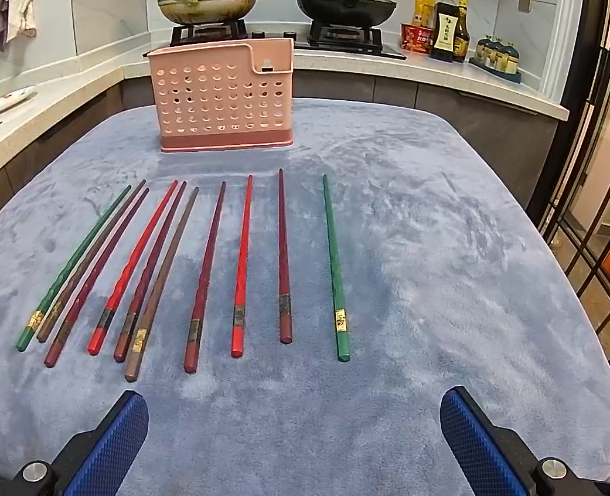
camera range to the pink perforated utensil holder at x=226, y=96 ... 17.0 in
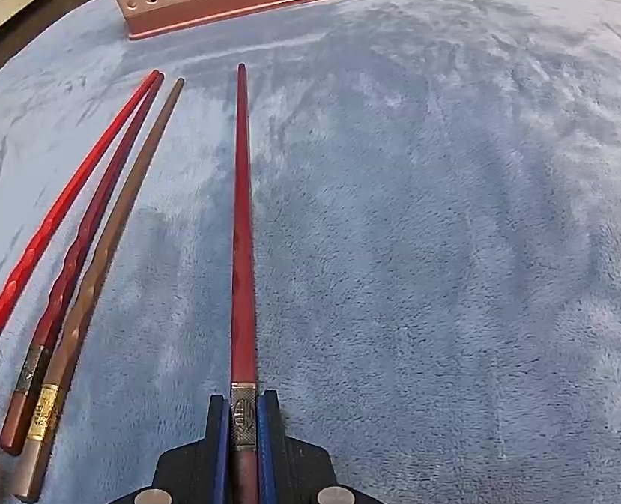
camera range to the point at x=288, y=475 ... 3.2 in
